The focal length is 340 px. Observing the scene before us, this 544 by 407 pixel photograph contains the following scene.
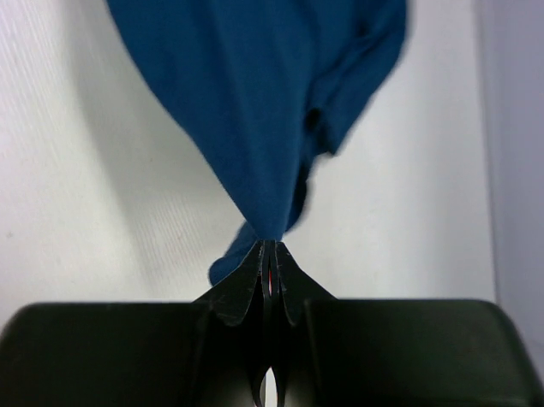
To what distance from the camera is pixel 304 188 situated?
40.1 centimetres

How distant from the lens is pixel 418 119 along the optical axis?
0.470 meters

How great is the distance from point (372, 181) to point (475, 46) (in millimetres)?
274

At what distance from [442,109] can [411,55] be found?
0.094m

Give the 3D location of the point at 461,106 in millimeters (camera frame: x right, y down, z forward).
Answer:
(285, -146, 505)

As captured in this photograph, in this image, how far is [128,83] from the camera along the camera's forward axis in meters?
0.307

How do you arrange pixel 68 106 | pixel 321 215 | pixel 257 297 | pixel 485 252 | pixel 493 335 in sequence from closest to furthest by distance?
pixel 493 335
pixel 257 297
pixel 68 106
pixel 321 215
pixel 485 252

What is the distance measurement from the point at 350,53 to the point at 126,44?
0.247m

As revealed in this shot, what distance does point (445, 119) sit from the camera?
0.493 metres

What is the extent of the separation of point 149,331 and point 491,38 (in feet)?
2.013

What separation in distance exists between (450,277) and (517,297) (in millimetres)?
150

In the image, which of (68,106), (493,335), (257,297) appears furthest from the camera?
(68,106)

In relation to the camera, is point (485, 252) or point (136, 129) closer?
point (136, 129)

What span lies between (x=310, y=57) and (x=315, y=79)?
25mm

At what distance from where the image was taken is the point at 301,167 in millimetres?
390

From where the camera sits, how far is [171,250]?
343 mm

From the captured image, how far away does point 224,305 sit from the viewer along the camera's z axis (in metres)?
0.078

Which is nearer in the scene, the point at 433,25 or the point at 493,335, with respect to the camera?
the point at 493,335

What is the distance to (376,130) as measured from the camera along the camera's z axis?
17.32 inches

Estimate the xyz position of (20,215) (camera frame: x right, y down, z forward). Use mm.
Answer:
(-215, 11, 282)

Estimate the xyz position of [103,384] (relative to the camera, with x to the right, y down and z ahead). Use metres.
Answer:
(-0.015, 0.016, 0.029)

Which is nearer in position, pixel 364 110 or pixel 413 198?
pixel 364 110

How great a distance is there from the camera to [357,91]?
404mm
